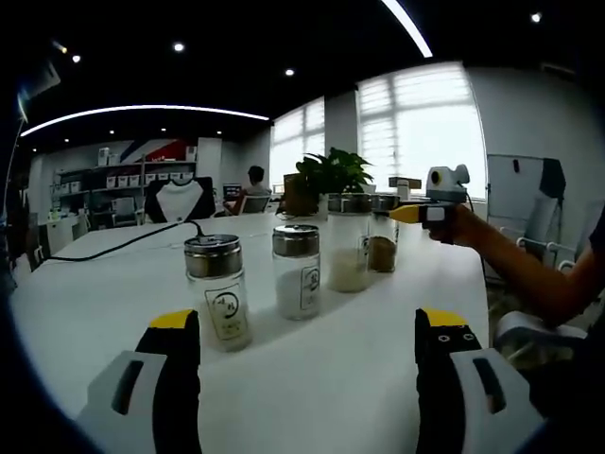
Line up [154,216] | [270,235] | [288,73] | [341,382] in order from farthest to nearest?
[288,73] > [154,216] > [270,235] > [341,382]

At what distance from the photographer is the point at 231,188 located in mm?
3070

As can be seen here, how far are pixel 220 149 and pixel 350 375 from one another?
5603mm

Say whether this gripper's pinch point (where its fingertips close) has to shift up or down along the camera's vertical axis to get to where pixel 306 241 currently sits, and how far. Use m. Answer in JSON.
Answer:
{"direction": "up", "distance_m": 0.037}

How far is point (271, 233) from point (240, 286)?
1.659 ft

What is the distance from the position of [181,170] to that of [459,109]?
5421mm

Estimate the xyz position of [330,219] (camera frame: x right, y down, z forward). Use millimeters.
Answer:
(25, -7, 237)

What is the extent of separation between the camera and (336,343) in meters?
0.142

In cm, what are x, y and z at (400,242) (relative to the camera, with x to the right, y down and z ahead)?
(24.8, 4.5, 50.0)

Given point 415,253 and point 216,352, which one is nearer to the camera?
point 216,352

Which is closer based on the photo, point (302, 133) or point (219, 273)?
point (219, 273)

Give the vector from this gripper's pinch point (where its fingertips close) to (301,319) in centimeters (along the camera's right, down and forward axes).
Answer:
(-0.5, 4.0, 5.4)

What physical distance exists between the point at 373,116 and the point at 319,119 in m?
1.060

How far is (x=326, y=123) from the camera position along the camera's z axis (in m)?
2.938

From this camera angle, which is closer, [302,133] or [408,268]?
[408,268]

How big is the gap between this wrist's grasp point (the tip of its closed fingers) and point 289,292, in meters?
0.053

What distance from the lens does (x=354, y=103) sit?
2.490 metres

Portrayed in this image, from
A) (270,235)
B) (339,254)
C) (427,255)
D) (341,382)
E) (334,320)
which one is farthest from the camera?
(270,235)

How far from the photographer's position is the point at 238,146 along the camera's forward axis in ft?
16.686

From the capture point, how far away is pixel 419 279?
0.259 meters

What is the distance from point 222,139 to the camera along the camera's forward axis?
186.20 inches

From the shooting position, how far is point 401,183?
39.10 inches

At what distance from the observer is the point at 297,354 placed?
0.427 feet

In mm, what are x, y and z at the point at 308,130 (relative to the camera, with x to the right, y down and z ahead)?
(-7, -1733, 3311)

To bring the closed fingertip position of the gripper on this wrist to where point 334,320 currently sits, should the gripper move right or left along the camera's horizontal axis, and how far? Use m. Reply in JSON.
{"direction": "right", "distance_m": 0.027}

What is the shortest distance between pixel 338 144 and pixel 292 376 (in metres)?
3.051

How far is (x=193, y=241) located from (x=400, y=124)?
8.814ft
